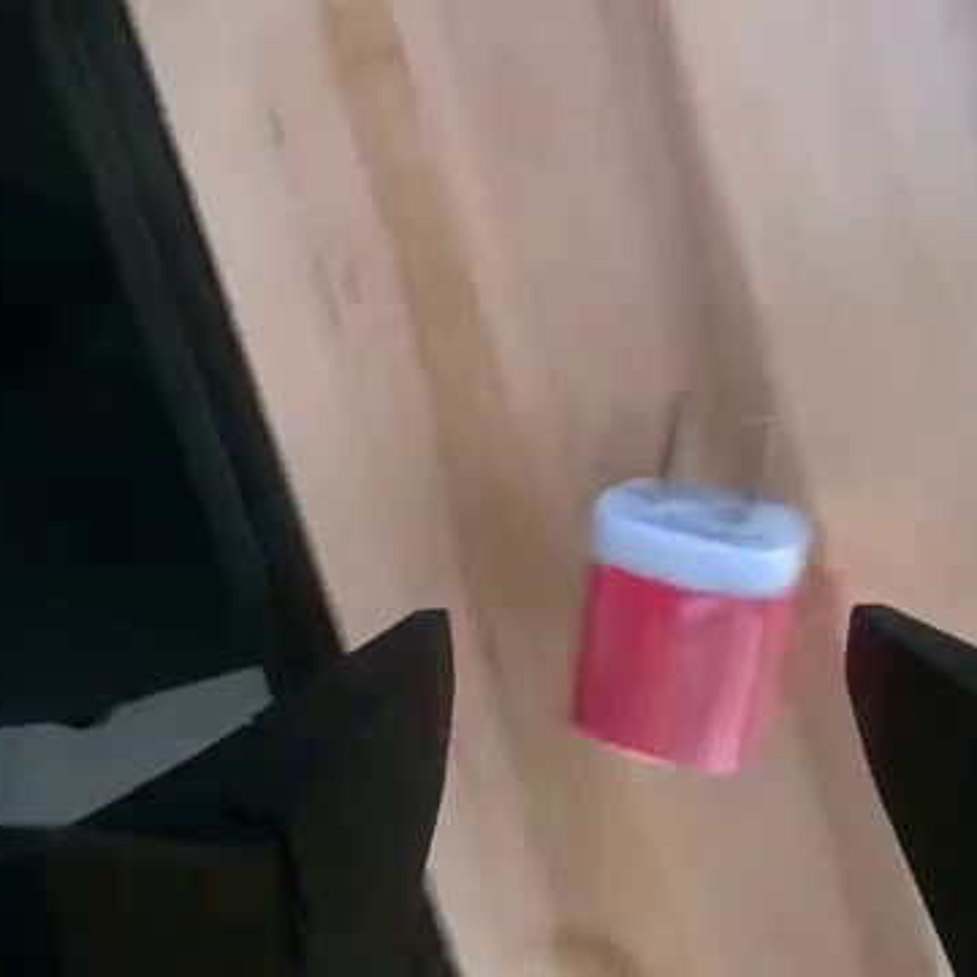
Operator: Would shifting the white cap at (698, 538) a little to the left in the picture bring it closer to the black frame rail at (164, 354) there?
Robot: yes
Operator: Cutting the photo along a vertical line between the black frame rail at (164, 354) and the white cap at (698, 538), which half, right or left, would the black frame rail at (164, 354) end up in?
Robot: left
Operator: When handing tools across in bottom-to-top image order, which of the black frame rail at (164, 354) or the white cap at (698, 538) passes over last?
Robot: the black frame rail
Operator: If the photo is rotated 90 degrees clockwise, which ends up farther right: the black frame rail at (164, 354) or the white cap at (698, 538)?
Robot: the black frame rail
